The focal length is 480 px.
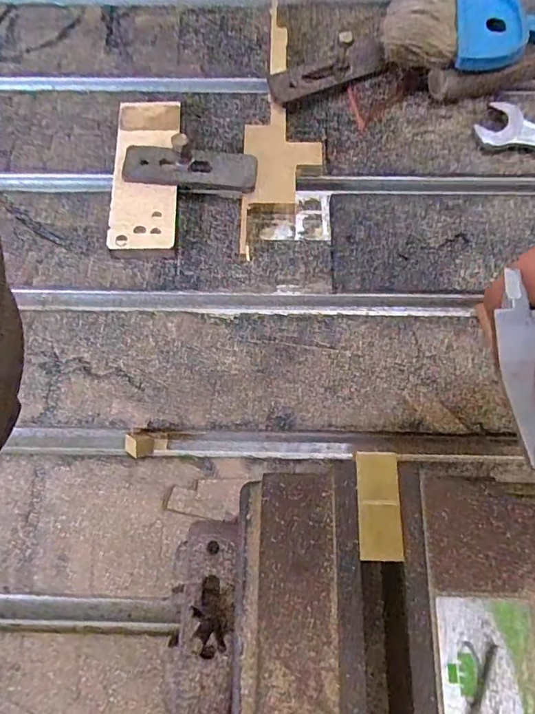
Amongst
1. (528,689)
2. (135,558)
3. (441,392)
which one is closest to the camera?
(528,689)

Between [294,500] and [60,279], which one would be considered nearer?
[294,500]

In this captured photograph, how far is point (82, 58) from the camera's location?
412 mm

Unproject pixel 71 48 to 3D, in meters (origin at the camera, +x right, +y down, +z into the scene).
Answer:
(-0.170, -0.268, 0.414)

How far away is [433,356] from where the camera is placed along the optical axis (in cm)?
32.0

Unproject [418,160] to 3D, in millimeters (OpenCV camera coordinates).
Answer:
(118, -154, 373)

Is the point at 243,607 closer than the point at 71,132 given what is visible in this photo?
Yes

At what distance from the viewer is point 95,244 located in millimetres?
352

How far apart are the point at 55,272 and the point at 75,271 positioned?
15 mm

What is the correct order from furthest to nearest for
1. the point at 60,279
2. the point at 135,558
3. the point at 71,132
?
the point at 71,132
the point at 60,279
the point at 135,558

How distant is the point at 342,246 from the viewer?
0.349 meters

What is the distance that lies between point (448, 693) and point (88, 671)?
19.7 cm

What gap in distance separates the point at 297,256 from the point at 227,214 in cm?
6.4

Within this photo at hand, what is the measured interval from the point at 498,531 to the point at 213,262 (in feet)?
0.820

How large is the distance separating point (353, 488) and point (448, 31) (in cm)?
37.2

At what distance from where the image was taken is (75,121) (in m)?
0.385

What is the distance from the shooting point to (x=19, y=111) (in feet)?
1.279

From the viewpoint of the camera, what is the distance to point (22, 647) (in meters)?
0.269

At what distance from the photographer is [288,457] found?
303 mm

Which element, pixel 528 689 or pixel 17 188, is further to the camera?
pixel 17 188

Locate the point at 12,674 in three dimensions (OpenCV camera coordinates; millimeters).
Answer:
(-141, 176, 264)

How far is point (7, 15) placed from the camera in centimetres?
42.3

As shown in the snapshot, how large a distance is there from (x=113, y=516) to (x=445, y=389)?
0.225 meters
